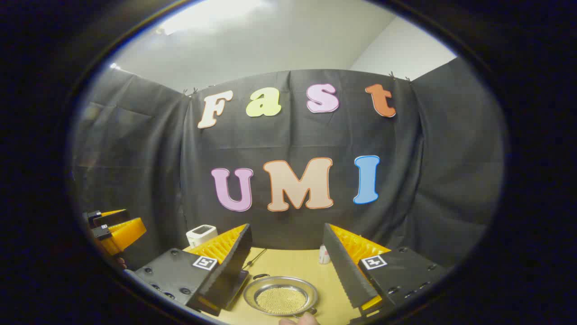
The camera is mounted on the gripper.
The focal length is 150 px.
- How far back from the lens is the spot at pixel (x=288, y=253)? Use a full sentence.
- The range from the camera to the spot at pixel (x=288, y=253) is 74.5 cm.
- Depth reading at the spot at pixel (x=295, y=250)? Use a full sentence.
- From the viewpoint of this photo, the spot at pixel (x=295, y=250) is 77.7 cm away.
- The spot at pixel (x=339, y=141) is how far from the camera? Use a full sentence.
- The distance from the camera to the spot at pixel (x=339, y=141) comes out to 76.1 cm.
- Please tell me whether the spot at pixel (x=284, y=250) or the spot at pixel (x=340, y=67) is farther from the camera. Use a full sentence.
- Of the spot at pixel (x=284, y=250) and the spot at pixel (x=340, y=67), the camera is farther from the spot at pixel (x=340, y=67).
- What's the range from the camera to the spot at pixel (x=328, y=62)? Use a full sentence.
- The spot at pixel (x=328, y=62) has a depth from the camera of 123.7 cm.
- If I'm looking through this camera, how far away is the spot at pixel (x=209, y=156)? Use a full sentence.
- The spot at pixel (x=209, y=156) appears at a camera distance of 85.4 cm.
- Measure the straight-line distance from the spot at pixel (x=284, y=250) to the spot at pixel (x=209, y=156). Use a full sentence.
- The actual distance between the spot at pixel (x=284, y=250) and the spot at pixel (x=209, y=156) is close to 85.3 cm.
